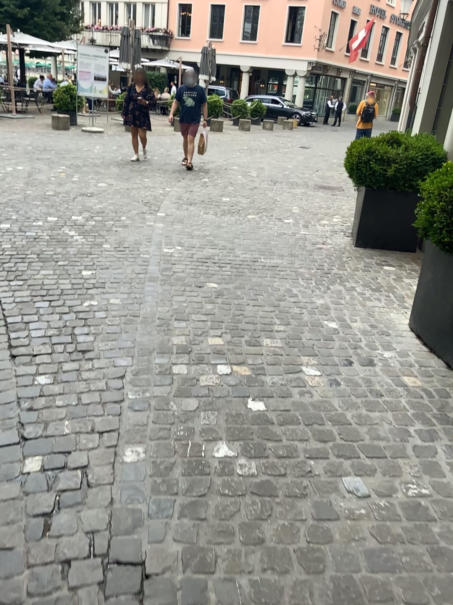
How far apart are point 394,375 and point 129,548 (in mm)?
1671

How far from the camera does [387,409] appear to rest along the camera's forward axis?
92.4 inches

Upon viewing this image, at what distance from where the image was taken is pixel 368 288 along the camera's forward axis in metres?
3.94

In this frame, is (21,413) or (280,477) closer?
(280,477)

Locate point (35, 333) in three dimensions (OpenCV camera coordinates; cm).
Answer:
(-106, 21, 281)

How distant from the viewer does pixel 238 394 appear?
93.3 inches

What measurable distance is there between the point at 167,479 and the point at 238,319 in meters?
1.53

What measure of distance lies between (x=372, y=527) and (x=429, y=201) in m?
1.90

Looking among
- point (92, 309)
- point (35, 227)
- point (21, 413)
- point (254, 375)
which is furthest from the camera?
point (35, 227)

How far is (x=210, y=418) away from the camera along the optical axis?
2172 mm

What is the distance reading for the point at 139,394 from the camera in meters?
2.31

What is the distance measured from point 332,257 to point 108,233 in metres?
2.11

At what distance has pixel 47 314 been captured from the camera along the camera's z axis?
10.00 feet

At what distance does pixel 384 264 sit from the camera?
4578 millimetres

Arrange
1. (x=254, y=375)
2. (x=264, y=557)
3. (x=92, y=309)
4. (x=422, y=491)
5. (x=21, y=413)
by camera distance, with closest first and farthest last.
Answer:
(x=264, y=557) → (x=422, y=491) → (x=21, y=413) → (x=254, y=375) → (x=92, y=309)

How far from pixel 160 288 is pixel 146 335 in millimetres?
757

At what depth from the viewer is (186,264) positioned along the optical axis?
4.14 meters

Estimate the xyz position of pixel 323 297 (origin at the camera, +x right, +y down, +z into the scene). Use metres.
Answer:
(0.72, 0.01, 3.69)

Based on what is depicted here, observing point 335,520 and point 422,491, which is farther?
point 422,491

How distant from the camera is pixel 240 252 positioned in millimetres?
4574

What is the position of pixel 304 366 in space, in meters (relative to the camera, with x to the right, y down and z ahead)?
(0.42, 0.38, 2.69)

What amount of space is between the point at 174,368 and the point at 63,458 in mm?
811

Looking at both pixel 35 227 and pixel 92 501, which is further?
pixel 35 227
